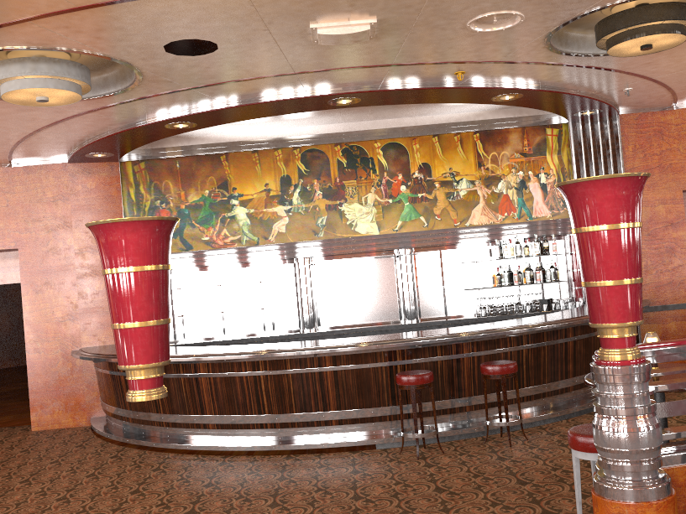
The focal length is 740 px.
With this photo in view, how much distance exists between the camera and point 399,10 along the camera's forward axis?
5.42 metres

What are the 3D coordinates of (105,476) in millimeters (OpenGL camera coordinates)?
(-2260, -2093, -7120)

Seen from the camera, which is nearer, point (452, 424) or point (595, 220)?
point (595, 220)

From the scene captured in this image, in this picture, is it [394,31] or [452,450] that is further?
[452,450]

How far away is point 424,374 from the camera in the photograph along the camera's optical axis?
677cm

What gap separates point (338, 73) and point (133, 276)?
4.40 metres

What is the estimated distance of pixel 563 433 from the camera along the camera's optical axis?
7.21m

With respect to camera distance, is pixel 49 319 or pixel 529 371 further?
pixel 49 319

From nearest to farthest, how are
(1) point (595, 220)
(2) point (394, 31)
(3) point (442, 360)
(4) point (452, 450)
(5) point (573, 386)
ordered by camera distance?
(1) point (595, 220) → (2) point (394, 31) → (4) point (452, 450) → (3) point (442, 360) → (5) point (573, 386)

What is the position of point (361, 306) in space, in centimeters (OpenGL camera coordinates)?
(26, -70, -1051)

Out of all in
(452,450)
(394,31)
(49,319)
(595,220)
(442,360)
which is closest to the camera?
(595,220)

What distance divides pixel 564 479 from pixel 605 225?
336 cm

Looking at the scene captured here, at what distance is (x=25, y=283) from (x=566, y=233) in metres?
7.40

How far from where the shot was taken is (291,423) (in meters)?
7.48

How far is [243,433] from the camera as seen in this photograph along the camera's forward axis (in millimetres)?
7684

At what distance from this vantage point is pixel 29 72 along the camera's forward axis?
5.92 meters

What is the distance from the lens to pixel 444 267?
10518 mm

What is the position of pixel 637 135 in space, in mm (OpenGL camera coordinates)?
(4000, 1653, -10062)

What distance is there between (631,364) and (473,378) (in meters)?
4.57

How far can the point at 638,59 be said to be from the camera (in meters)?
7.44

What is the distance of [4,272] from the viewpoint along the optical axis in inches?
413

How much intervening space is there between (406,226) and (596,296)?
7297 mm

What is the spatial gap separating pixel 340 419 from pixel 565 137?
5410mm
